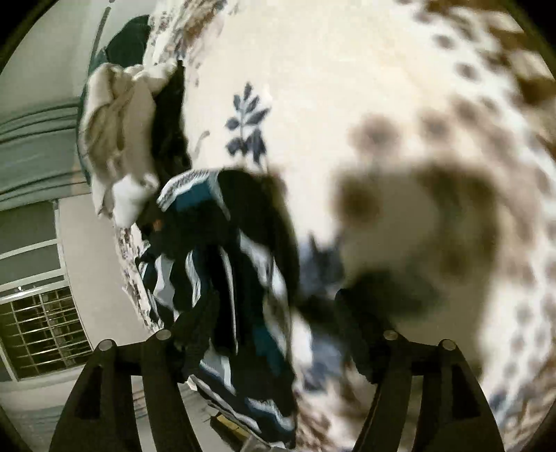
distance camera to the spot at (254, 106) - 14 centimeters.
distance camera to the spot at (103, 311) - 108 centimeters.
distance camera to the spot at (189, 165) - 23 centimeters.
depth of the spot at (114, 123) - 18 centimeters.
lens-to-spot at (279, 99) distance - 13 centimeters.
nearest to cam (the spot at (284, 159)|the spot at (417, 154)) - The spot at (417, 154).
